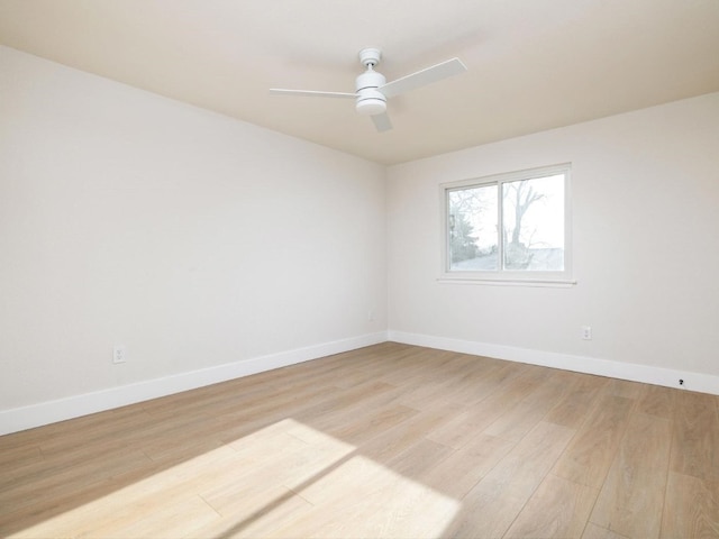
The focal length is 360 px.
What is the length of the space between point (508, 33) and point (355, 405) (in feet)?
8.59

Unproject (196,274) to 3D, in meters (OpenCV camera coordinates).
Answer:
(-1.40, 0.04, 3.10)

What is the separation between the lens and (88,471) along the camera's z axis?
1.83m

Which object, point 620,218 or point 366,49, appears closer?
point 366,49

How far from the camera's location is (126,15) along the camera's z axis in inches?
76.4

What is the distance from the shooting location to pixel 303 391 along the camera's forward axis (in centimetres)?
299

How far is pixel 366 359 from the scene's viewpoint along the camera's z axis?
3990 millimetres

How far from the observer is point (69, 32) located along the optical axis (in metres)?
2.08

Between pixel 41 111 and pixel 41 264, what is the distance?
1000 millimetres

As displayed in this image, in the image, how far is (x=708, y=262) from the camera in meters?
2.90

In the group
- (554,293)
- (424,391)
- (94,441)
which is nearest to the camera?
(94,441)

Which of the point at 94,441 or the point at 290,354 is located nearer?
the point at 94,441

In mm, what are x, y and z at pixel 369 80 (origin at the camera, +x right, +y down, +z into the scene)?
(59, -1174, 2234)

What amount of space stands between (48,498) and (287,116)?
3.01m

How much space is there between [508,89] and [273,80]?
1.77m

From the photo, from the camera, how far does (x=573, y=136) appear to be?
3.51m

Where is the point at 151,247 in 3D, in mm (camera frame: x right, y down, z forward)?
(-1641, -172, 2836)

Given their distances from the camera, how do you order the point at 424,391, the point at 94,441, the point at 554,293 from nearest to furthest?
the point at 94,441
the point at 424,391
the point at 554,293

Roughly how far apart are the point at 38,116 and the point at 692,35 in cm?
406

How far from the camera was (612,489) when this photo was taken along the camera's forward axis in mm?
1663

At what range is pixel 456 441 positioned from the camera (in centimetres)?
213

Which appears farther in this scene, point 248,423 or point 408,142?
point 408,142

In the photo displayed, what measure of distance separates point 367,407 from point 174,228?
2107 millimetres
